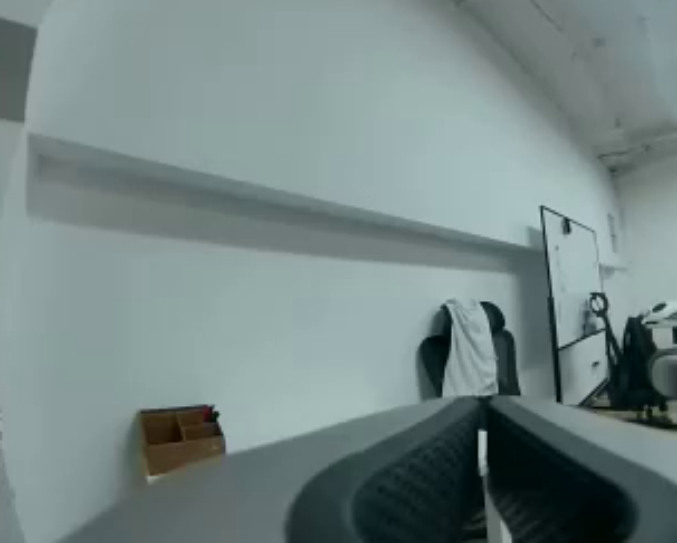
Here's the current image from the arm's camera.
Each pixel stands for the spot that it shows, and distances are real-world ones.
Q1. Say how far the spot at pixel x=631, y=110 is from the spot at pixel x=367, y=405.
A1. 4.15 m

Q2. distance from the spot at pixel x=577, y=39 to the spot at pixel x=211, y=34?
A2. 2.85 m

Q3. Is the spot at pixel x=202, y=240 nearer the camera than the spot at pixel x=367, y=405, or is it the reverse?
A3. the spot at pixel x=202, y=240

